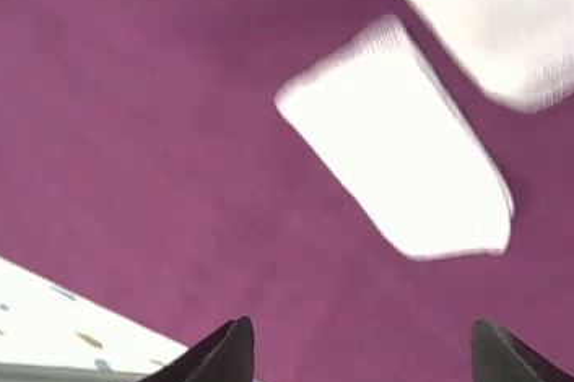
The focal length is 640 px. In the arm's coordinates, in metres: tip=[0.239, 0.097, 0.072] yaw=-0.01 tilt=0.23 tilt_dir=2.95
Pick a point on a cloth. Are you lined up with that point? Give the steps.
Cloth: pixel (371, 106)
Where the gripper would land: (411, 164)
Error right in the picture ≈ -0.012 m
Error up in the picture ≈ 0.019 m
Picture right, in the arm's axes = (cos(yaw), sin(yaw)) = (cos(-0.01), sin(-0.01)) = (1.000, -0.010)
Picture up, in the arm's axes = (-sin(yaw), cos(yaw)) = (0.010, 1.000)
Move = error right · picture right + error up · picture up = -0.012 · (1.000, -0.010) + 0.019 · (0.010, 1.000) = (-0.012, 0.019) m
Target = tip + move = (0.239, 0.097) + (-0.012, 0.019) = (0.227, 0.116) m
Distance to move = √((-0.012)² + 0.019²) = 0.022 m
Lined up (within 0.02 m)? 0.022 ≥ 0.02, so no
